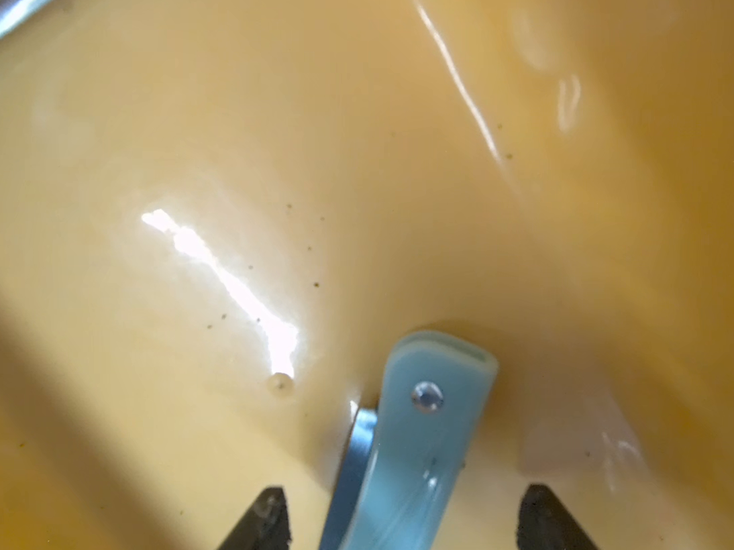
Input: What is the pale blue folding fruit knife at (414, 449)'s position relative to the fingertips, in the tool frame? Roughly is fine. Tell me briefly.
Output: Estimate: 0cm right, 1cm up and 1cm forward.
